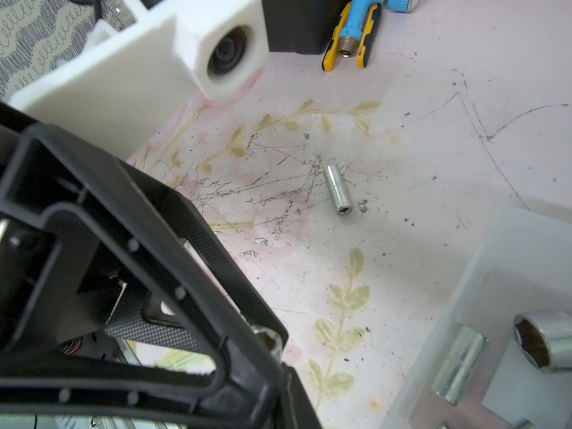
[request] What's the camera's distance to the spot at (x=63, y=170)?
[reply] 0.061 m
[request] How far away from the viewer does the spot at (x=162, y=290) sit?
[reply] 0.066 m
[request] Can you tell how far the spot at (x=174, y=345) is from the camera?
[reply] 0.116 m
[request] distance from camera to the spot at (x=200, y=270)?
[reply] 0.071 m
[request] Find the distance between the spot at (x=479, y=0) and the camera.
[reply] 0.328 m
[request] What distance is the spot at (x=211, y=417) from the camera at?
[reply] 0.065 m
